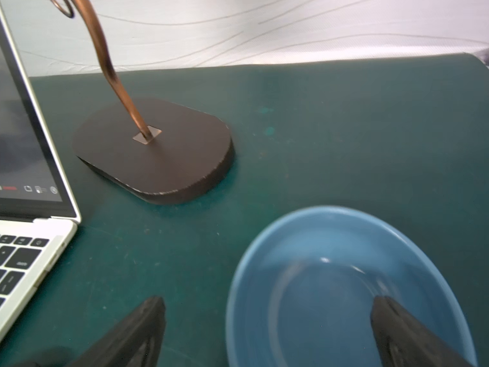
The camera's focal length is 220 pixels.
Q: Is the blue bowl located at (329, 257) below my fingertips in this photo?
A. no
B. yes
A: A.
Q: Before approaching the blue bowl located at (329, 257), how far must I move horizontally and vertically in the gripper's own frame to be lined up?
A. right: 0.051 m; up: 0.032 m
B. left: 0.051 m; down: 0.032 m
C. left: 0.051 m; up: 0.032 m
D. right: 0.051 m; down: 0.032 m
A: D.
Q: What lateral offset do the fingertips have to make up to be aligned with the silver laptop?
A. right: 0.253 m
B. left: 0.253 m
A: B.
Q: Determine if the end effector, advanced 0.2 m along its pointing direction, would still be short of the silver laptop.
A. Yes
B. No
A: B.
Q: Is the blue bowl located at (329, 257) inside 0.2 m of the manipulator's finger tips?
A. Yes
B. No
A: A.
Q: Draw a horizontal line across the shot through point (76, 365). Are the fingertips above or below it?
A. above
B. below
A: A.
